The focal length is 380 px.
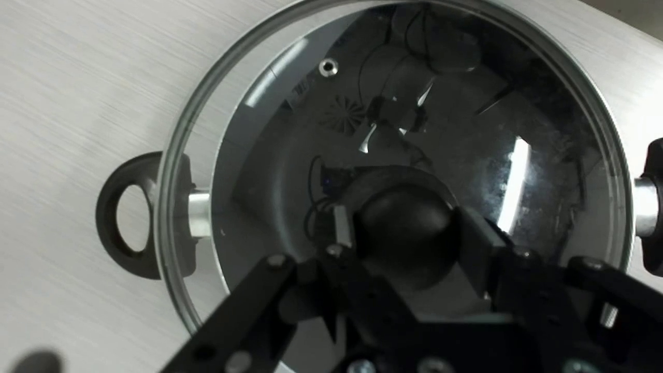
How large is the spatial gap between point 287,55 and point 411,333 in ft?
0.549

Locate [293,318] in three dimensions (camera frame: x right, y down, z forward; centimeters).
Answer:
(-1.2, 4.0, 11.6)

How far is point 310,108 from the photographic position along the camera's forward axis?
21.0 centimetres

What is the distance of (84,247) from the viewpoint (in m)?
0.367

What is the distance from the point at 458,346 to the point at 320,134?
0.144 meters

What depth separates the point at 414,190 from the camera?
164 mm

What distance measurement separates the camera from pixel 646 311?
99 mm

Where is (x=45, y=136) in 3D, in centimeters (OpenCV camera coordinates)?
(-27.2, -4.9, 36.0)

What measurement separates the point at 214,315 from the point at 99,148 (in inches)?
12.95

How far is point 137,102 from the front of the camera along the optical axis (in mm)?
348

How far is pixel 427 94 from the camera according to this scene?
20.7 cm

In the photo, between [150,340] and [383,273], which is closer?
[383,273]

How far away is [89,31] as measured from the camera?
1.138 feet

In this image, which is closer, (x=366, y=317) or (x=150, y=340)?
(x=366, y=317)

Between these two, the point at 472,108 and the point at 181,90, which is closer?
the point at 472,108

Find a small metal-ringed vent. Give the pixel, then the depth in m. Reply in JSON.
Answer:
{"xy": [329, 67], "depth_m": 0.208}

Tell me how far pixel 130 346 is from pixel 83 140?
0.204 m

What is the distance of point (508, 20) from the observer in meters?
0.201
